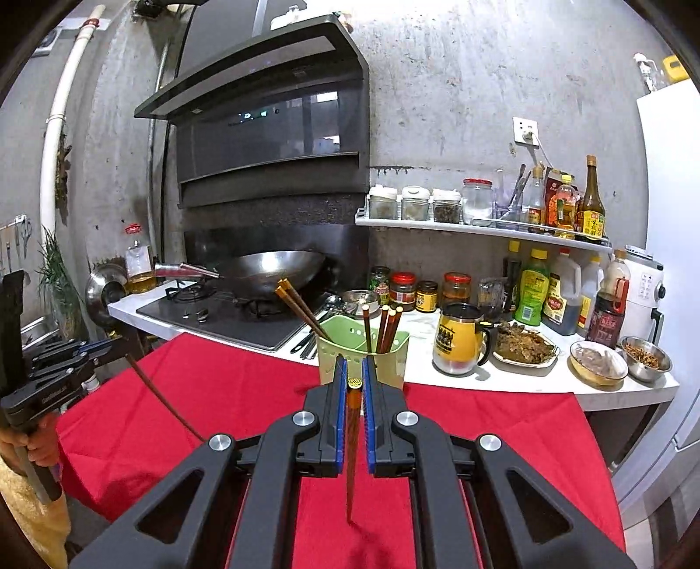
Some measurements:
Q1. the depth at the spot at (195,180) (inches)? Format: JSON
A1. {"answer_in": 38.2}

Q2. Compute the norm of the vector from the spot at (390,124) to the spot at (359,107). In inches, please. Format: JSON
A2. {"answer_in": 4.4}

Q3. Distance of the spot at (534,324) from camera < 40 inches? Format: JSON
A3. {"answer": true}

